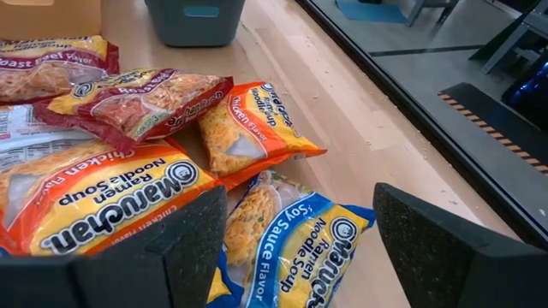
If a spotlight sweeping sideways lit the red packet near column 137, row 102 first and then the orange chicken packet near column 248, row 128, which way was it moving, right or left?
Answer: right
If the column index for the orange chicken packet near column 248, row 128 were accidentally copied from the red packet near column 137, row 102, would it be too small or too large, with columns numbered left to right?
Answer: too small
